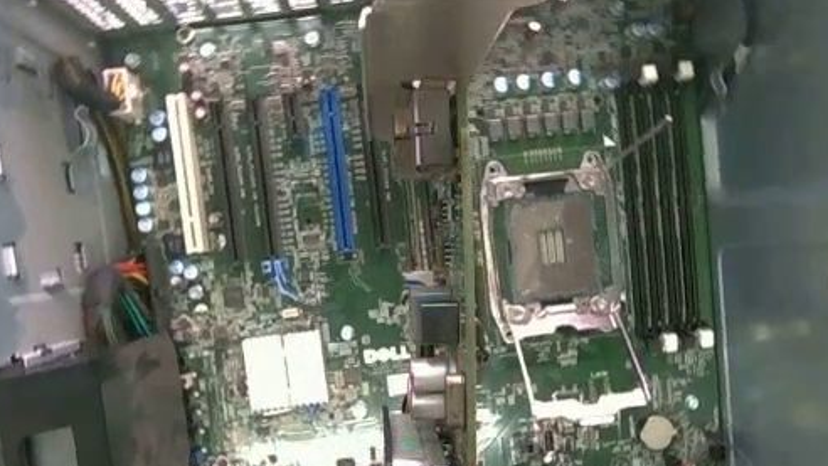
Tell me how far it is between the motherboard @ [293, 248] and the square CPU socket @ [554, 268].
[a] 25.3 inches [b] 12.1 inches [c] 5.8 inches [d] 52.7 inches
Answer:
[c]
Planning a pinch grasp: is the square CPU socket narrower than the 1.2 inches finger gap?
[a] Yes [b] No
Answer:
[b]
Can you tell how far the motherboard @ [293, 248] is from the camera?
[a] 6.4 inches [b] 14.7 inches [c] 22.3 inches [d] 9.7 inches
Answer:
[b]
